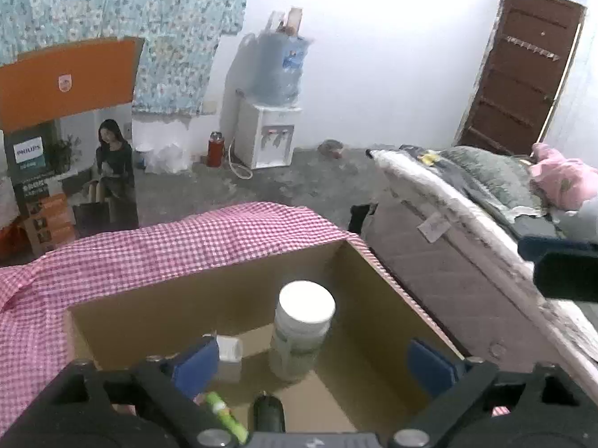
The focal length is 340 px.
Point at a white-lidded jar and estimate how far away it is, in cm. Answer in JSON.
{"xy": [306, 306], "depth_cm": 30.0}
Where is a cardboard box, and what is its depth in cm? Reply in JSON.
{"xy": [361, 386], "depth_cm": 36.6}
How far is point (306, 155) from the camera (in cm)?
205.8
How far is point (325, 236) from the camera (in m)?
0.578
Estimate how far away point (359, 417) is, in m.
0.336
